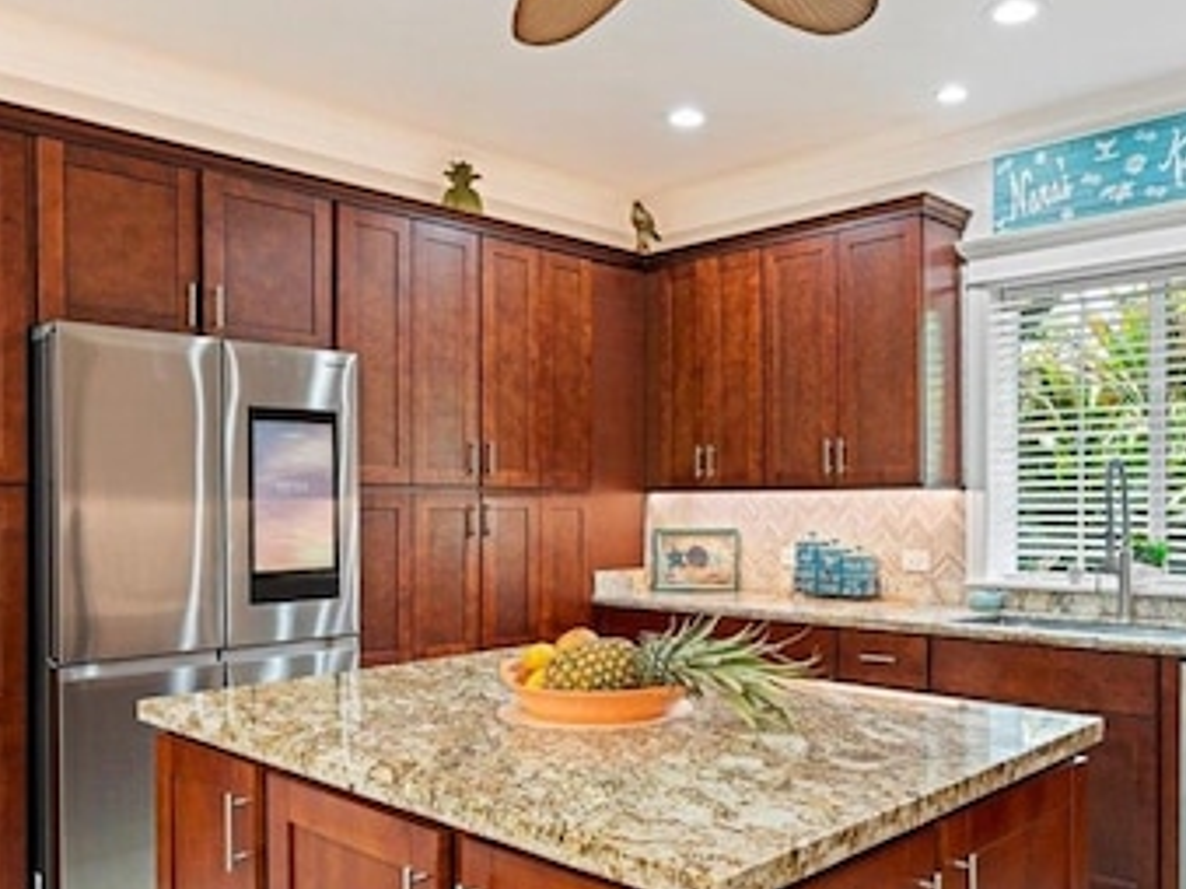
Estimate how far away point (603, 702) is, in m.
2.01
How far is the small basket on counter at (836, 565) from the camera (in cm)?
480.5
